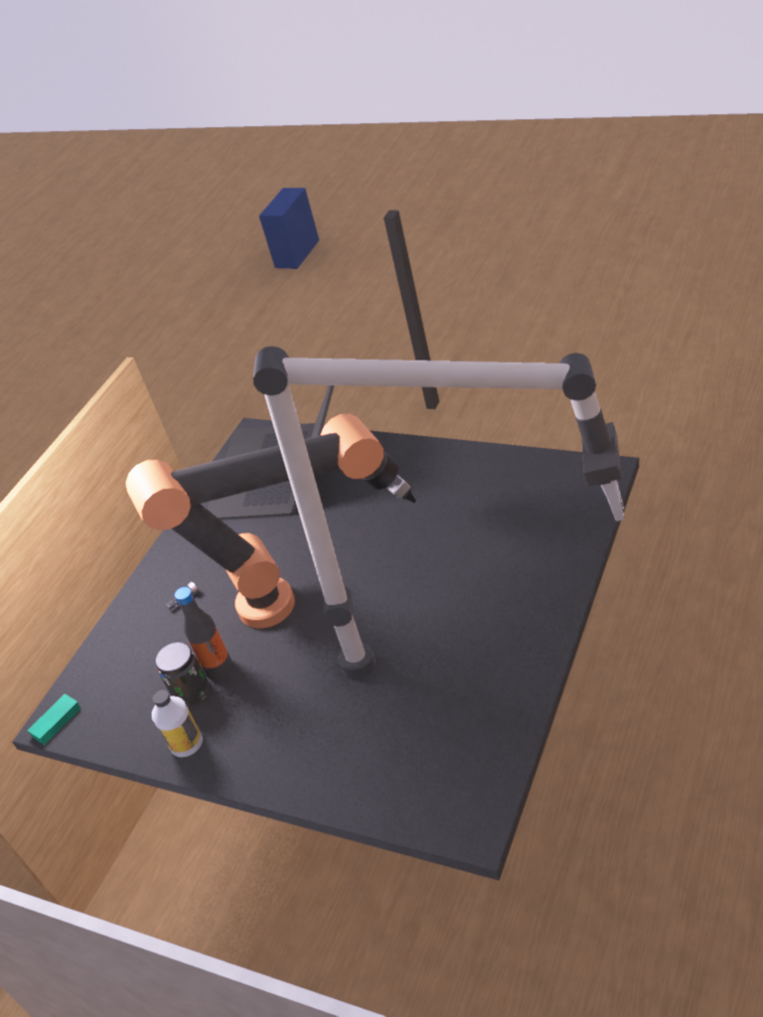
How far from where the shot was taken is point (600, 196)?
518.6 cm

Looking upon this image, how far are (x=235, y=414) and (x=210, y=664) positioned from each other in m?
2.443

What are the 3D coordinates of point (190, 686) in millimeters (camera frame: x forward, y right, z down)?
(2134, -374, 349)

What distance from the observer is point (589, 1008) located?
251.2 cm

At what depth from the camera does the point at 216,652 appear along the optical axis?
2.160 metres

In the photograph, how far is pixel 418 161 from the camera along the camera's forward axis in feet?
19.185

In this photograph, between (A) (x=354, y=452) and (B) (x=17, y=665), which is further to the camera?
(B) (x=17, y=665)

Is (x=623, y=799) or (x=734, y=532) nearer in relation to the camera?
(x=623, y=799)

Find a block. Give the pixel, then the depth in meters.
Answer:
(54,719), 2.192 meters

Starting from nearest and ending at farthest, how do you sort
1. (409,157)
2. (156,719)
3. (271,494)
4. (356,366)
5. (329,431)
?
(356,366) < (156,719) < (329,431) < (271,494) < (409,157)

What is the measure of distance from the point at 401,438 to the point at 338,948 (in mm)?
1288

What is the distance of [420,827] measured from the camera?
187.0cm

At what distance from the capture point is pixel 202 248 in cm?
562.8

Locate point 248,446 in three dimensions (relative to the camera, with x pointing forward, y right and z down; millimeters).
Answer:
(2733, -332, -155)

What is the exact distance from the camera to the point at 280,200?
519.4cm

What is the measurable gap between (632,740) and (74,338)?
3.429 m

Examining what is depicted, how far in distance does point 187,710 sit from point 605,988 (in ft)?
4.106

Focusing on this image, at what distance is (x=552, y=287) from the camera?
4704mm
